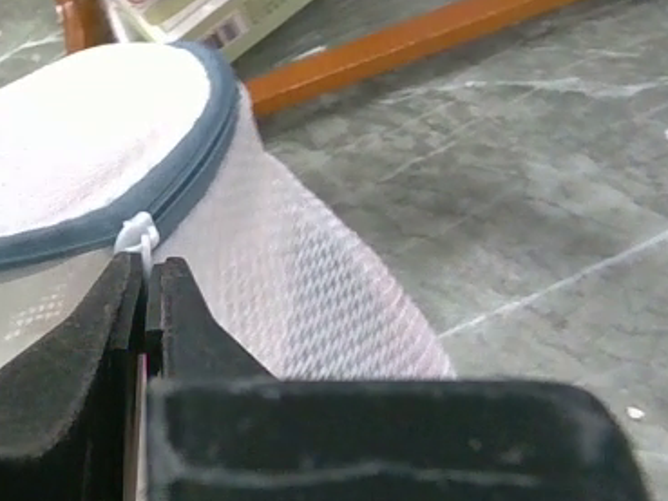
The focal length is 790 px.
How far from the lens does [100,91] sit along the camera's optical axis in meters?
0.192

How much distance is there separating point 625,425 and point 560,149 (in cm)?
10.8

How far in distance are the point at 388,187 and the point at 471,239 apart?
1.66 inches

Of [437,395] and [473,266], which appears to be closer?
[437,395]

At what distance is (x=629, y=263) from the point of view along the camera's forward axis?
0.301m

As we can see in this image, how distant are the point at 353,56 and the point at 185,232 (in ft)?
0.681

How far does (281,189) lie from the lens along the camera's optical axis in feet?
0.604

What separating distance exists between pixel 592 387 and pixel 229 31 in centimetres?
20.8

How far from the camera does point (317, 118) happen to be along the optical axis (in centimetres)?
36.7

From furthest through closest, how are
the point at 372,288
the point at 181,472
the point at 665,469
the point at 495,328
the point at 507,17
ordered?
1. the point at 507,17
2. the point at 495,328
3. the point at 665,469
4. the point at 372,288
5. the point at 181,472

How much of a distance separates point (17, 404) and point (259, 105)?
28.2 centimetres

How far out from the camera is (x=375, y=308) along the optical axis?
0.618 ft

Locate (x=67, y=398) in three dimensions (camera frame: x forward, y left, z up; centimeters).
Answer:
(7.9, 2.7, -1.5)

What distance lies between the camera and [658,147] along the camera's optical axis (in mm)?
319

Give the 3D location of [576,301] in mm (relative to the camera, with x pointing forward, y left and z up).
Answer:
(300, -83, -17)

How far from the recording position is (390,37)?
0.346m

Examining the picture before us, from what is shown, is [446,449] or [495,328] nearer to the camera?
[446,449]

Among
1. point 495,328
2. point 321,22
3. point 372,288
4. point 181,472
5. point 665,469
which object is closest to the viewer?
point 181,472

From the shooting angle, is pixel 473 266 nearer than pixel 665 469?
No

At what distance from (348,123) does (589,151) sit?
99 millimetres

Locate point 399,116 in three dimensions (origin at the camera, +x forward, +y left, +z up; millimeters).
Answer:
(355, -27, 60)

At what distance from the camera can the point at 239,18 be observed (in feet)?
1.159

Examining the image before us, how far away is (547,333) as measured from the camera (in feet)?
0.973
